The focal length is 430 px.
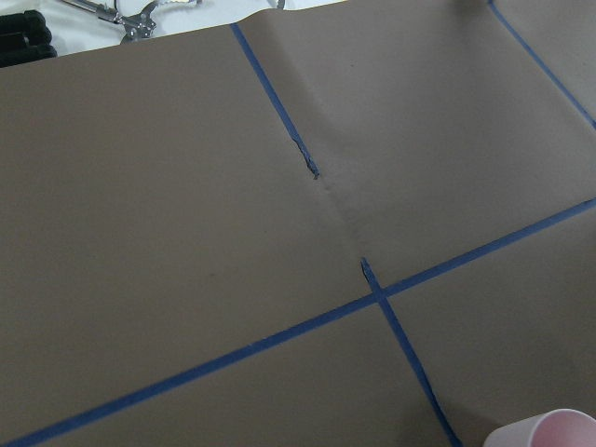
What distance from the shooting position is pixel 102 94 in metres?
0.48

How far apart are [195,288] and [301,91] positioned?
272mm

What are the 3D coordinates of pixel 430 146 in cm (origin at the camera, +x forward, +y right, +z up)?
(51.8, 15.8, 9.5)

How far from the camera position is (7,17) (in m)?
0.57

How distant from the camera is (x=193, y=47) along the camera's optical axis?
529 millimetres

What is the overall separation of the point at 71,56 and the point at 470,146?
0.48m

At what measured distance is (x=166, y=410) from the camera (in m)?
0.35

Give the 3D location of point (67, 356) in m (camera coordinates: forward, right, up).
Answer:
(0.360, -0.192, -0.109)

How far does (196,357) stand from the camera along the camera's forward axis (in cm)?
37.6

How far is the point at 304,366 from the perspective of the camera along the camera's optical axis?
38.6cm

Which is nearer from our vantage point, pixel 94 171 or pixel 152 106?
pixel 94 171

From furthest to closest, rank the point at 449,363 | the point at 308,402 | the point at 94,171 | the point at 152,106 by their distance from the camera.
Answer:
1. the point at 152,106
2. the point at 94,171
3. the point at 449,363
4. the point at 308,402

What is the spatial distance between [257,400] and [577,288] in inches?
14.06

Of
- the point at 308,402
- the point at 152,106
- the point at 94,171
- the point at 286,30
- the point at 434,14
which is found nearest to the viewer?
the point at 308,402

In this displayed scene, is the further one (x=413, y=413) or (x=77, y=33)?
(x=77, y=33)

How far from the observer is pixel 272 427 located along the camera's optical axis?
36.0 centimetres

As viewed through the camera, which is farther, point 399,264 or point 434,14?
point 434,14

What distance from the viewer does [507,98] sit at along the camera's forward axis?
1.884ft

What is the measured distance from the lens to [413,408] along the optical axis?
0.39m

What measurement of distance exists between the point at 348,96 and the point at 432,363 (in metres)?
0.32

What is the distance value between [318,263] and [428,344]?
13.0cm

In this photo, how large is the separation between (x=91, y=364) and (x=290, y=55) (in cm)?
41.3

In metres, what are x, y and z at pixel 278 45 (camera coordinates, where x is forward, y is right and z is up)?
(0.552, -0.025, 0.231)
